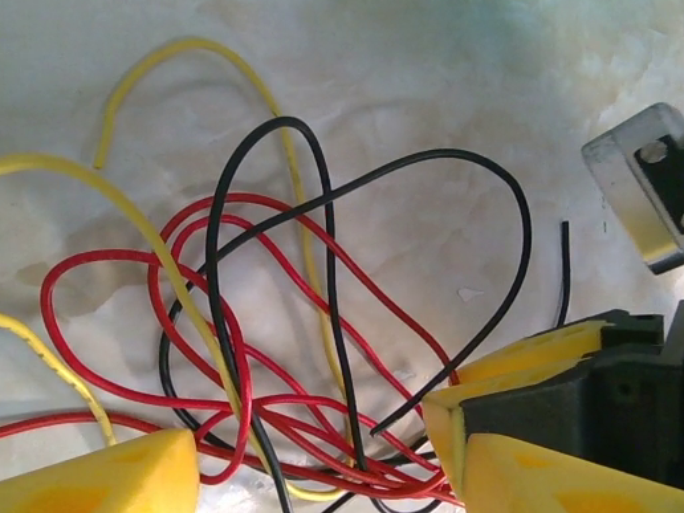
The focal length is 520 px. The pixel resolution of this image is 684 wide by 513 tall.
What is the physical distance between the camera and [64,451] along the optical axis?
156 millimetres

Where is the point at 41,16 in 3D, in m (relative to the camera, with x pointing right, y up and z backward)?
(-0.093, 0.075, -0.159)

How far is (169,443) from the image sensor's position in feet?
0.27

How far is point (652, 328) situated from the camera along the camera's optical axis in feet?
0.56

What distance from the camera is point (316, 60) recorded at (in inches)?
8.25

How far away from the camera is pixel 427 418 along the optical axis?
17.7 cm

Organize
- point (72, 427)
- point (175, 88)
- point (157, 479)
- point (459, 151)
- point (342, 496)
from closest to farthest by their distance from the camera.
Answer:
point (157, 479) < point (72, 427) < point (175, 88) < point (342, 496) < point (459, 151)

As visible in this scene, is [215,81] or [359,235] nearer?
[215,81]

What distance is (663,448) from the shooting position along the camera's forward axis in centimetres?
12.5

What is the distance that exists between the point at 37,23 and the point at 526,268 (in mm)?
229

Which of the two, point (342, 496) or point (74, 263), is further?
point (342, 496)

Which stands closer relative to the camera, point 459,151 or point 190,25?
point 190,25

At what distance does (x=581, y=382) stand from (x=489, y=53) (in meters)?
0.18

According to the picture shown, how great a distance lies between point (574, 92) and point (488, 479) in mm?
270

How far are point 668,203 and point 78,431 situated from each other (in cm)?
17.8

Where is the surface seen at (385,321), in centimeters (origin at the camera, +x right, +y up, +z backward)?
(1.8, -2.7, -22.0)

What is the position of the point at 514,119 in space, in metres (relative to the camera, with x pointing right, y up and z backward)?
(0.088, 0.069, -0.268)

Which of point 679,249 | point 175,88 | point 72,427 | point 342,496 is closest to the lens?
point 679,249

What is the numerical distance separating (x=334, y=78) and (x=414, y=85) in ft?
0.14

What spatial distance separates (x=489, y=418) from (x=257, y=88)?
14.0 centimetres

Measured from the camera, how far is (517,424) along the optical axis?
0.14 meters

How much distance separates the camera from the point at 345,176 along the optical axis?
21.4 cm

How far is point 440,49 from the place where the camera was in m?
0.24
